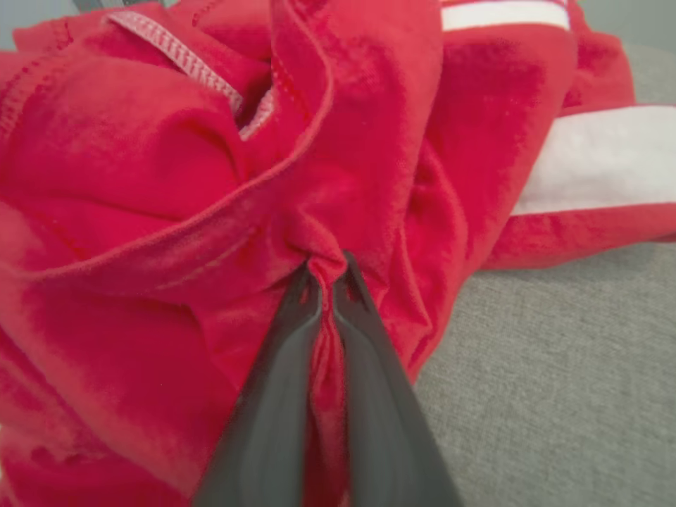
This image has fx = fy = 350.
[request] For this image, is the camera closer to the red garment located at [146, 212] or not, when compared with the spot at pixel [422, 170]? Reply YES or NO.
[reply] YES
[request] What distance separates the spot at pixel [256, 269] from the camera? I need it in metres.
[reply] Maybe 0.093 m.
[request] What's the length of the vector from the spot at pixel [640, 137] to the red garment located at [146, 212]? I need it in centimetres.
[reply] Straight line: 13.9 cm.
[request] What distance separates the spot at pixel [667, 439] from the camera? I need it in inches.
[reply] Estimated at 3.9 in.
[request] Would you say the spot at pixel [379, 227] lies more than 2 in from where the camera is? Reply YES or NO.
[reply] YES
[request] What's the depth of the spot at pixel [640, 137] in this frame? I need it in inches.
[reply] Roughly 4.0 in from the viewpoint.
